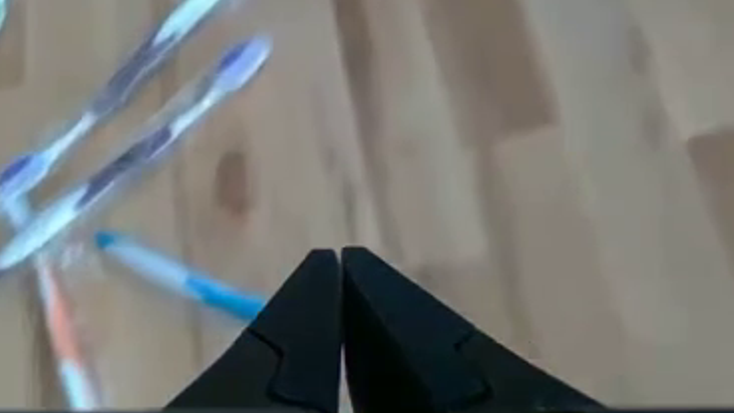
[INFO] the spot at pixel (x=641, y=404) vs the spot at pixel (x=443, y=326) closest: The spot at pixel (x=443, y=326).
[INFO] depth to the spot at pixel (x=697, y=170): 0.279 m.
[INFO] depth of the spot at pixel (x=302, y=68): 0.319 m.
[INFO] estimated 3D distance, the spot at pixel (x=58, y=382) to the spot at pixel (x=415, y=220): 0.185 m.
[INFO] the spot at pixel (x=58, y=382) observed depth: 0.299 m.
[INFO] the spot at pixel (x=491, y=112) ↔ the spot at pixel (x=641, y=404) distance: 0.130 m.
